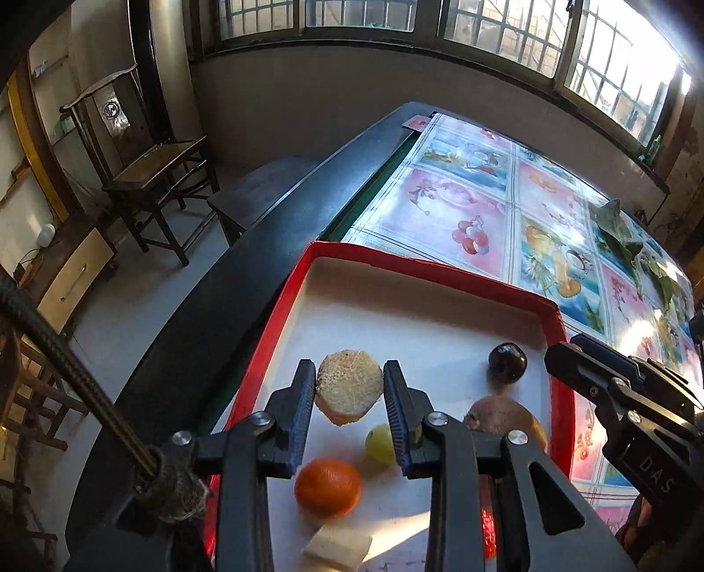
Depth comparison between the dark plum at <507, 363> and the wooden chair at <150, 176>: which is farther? wooden chair
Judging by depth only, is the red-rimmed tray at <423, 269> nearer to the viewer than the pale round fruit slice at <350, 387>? nope
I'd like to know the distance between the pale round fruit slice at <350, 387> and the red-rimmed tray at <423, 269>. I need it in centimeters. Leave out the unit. 10.3
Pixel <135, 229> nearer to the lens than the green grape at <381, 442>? nope
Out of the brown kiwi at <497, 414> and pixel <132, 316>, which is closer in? brown kiwi at <497, 414>
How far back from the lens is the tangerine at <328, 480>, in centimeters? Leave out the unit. 10.3
